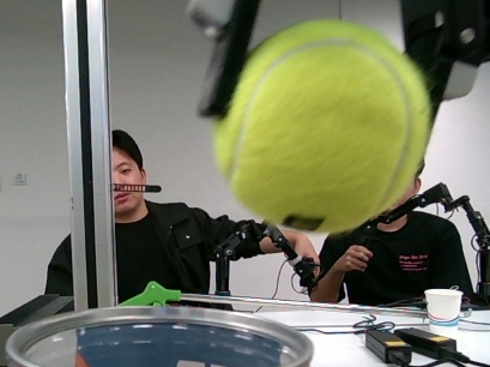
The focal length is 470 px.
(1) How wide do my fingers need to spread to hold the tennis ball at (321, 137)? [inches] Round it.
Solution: The tennis ball at (321, 137): about 4 in.
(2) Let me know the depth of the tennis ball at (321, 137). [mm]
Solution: Its depth is about 214 mm.
